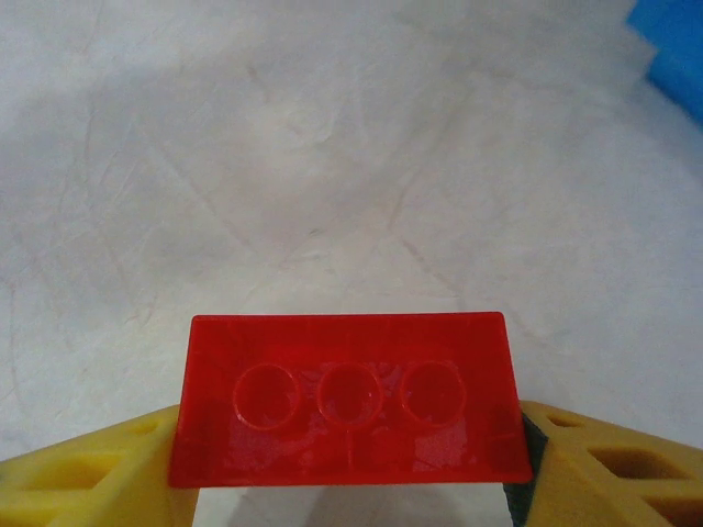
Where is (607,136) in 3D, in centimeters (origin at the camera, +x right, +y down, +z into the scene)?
(11.2, -5.5, 18.2)

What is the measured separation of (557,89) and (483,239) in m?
0.091

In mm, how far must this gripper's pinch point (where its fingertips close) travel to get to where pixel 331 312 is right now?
56

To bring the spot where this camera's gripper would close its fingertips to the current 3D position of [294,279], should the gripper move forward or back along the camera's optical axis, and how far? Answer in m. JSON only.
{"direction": "forward", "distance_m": 0.057}

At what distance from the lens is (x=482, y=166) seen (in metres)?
0.174

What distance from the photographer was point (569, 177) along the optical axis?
172 mm

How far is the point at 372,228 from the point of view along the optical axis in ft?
0.523

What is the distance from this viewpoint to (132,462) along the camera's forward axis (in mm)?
66

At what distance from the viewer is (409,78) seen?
0.642ft

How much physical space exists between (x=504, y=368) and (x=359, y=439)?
31mm

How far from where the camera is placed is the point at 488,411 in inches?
3.13

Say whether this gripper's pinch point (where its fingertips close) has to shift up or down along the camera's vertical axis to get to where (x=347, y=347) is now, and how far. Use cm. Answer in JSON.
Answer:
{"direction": "up", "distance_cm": 1.9}

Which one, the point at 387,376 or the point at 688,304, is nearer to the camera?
the point at 387,376

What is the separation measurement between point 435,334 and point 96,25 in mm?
228

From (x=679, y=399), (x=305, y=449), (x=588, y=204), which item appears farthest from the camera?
(x=588, y=204)

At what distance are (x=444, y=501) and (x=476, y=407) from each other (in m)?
0.057

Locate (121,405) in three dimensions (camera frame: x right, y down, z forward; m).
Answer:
(-0.068, 0.043, 0.130)

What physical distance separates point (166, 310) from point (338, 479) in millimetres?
93

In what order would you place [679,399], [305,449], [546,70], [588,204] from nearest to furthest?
[305,449]
[679,399]
[588,204]
[546,70]

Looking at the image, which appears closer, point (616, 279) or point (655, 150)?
point (616, 279)

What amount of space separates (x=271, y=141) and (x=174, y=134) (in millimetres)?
41

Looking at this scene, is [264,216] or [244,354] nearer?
[244,354]

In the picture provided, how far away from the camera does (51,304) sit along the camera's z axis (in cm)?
14.4

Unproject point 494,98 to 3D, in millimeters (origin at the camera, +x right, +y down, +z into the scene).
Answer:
(66, -74, 191)

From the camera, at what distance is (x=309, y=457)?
3.02 inches

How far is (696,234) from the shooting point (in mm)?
161

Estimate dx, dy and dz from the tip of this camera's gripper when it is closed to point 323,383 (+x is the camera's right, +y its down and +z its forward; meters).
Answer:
(-0.006, -0.013, -0.013)
